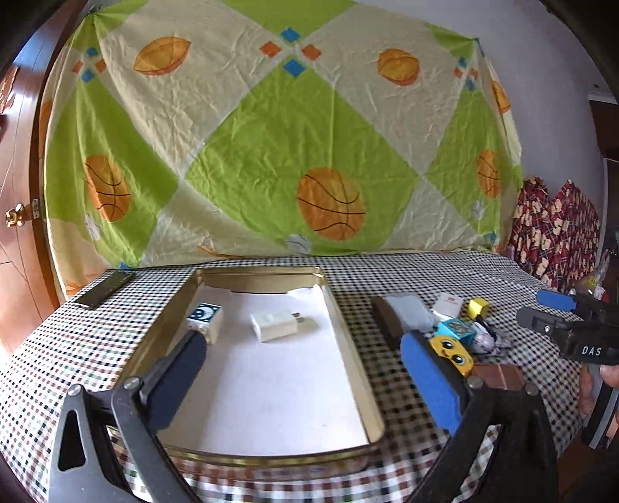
Question: depth from camera for point (255, 287)
I need it in centimetres. Format: JSON
Answer: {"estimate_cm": 36.5}

Question: From the camera's point of view, which is nearer: point (484, 315) or point (478, 319)? Format: JSON
Answer: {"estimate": "point (478, 319)"}

Question: What's the straight distance from point (122, 218) over to point (478, 319)? I need it in centimetres. Format: JSON
Answer: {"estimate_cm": 65.8}

Question: Point (406, 321) or point (401, 89), farther from camera? Format: JSON
Answer: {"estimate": "point (401, 89)"}

